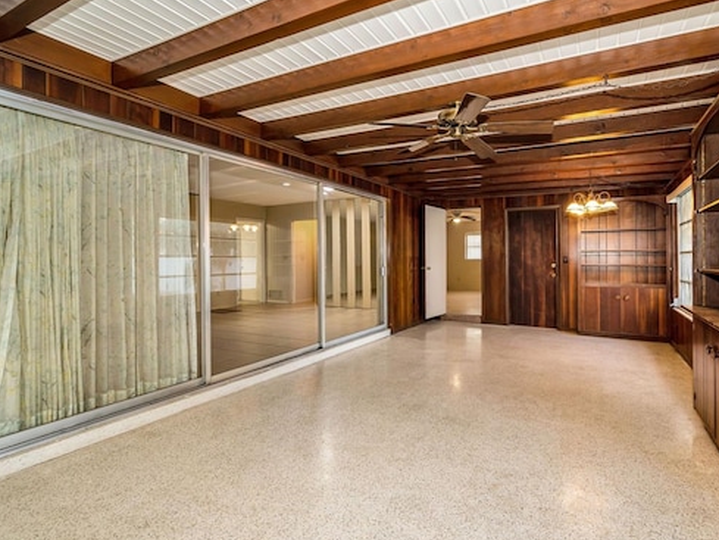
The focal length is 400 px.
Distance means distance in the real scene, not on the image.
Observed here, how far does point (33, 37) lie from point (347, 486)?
3380 mm

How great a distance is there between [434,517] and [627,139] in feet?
14.2

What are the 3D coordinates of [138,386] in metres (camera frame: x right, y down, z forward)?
(-1.76, 0.95, 3.42)

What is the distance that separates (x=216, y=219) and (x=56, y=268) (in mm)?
1628

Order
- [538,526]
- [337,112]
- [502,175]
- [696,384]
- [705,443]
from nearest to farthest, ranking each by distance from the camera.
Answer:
[538,526] < [705,443] < [696,384] < [337,112] < [502,175]

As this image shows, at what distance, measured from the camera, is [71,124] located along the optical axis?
3082 mm

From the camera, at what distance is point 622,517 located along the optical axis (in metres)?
1.83

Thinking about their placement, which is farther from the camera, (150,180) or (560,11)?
(150,180)

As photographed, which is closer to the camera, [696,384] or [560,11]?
[560,11]

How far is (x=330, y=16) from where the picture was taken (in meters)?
2.22

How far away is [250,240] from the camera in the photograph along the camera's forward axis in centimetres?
579

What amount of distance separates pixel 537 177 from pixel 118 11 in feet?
17.4

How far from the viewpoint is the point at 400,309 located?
7299mm

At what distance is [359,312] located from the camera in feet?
23.0

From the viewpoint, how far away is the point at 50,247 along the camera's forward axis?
292 cm

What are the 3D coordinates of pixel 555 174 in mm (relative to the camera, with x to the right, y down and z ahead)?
(2893, -1401, 5755)

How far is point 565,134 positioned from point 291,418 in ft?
12.3

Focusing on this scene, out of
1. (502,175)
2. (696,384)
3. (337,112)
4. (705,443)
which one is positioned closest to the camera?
(705,443)

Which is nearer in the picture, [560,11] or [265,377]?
[560,11]

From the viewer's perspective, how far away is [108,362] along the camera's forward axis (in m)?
3.23

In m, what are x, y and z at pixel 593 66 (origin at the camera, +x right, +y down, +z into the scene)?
(1.61, -1.39, 2.69)

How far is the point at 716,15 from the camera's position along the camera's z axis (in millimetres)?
2179

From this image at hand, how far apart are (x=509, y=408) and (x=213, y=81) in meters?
3.65
